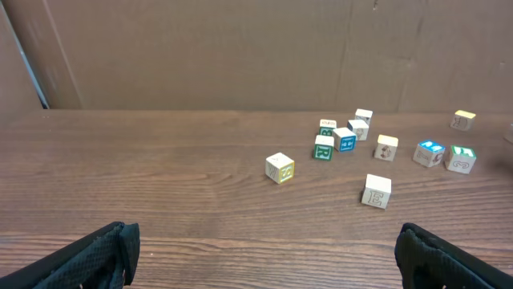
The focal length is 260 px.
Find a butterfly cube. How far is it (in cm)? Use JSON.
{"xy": [428, 156], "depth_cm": 41.3}
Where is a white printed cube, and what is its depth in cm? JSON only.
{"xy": [378, 184], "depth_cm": 33.6}
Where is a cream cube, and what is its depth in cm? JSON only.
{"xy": [463, 117], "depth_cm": 52.0}
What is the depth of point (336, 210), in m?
0.34
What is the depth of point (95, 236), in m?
0.08
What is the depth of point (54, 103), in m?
0.71
